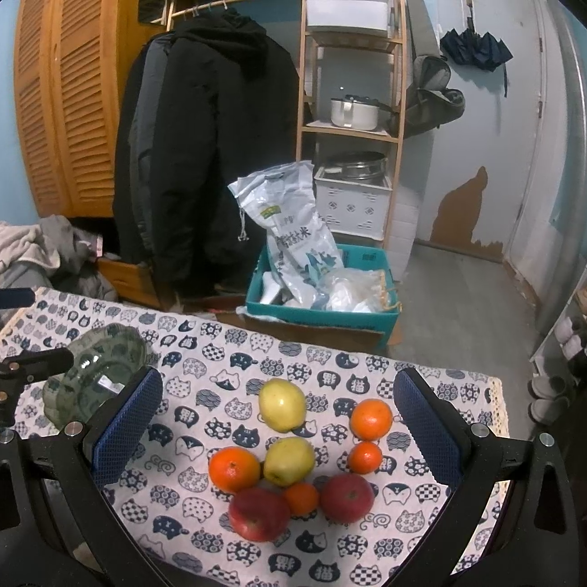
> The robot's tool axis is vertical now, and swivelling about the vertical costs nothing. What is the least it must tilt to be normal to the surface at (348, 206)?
90 deg
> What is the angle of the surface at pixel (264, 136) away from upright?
19 deg
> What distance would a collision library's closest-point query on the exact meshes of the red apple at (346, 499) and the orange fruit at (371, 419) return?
2.6 inches
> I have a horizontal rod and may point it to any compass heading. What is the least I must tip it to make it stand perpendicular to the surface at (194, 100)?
18 deg
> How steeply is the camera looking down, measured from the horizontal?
40 deg
